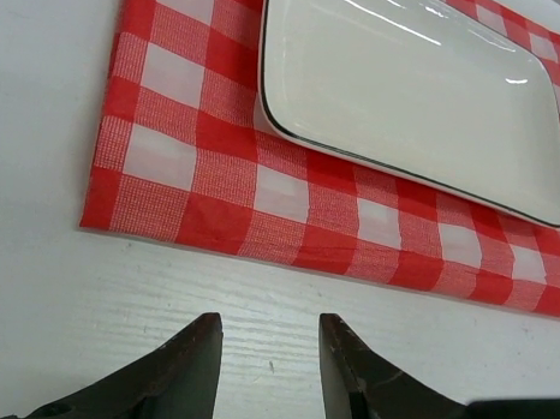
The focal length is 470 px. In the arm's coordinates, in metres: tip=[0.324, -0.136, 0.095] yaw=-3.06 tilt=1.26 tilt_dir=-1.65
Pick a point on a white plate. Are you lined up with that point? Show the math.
White plate: at (381, 78)
Going straight down, the gripper lands at: (199, 362)
Gap right in the image ≈ 0.104 m
Gap up in the image ≈ 0.189 m
Image right, in the arm's axes = (cos(yaw), sin(yaw)) = (cos(-3.06), sin(-3.06)) = (-0.997, -0.082)
Image up, in the arm's axes = (-sin(yaw), cos(yaw)) = (0.082, -0.997)
Move = gap right × image right + gap up × image up = 0.104 × (-0.997, -0.082) + 0.189 × (0.082, -0.997) = (-0.088, -0.197) m
New position = tip + move = (0.324, -0.136) + (-0.088, -0.197) = (0.236, -0.333) m
Length of the move = √((-0.088)² + (-0.197)²) = 0.216 m
Lined up (within 0.02 m)? 0.216 ≥ 0.02, so no
